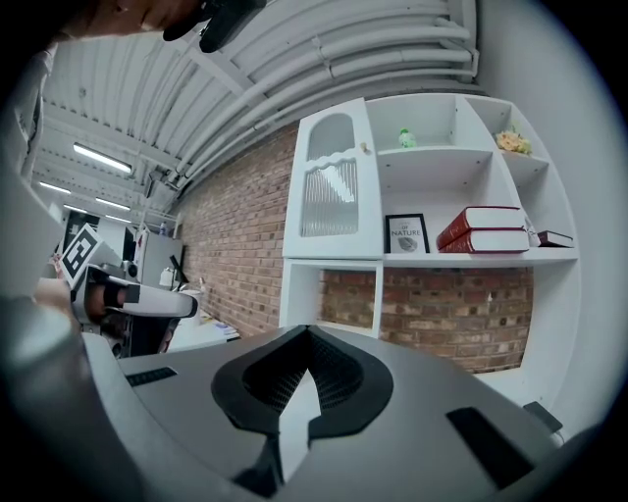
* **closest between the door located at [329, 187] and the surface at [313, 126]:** the door located at [329, 187]
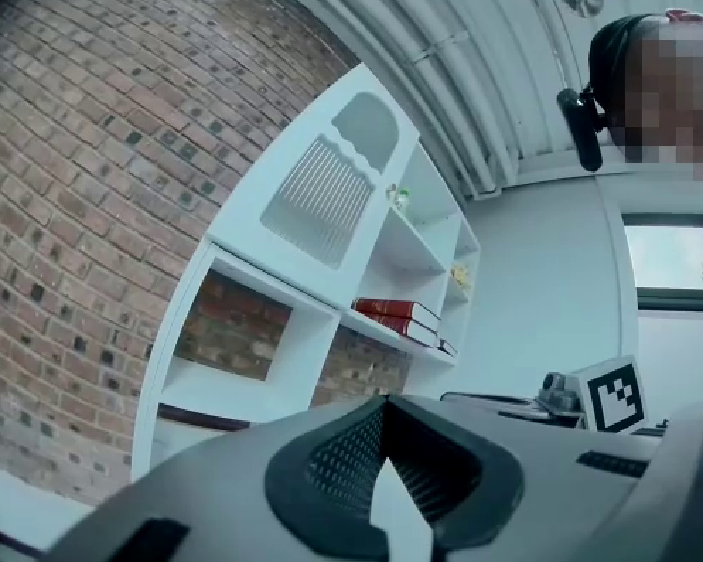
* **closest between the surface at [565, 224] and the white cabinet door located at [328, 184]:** the white cabinet door located at [328, 184]
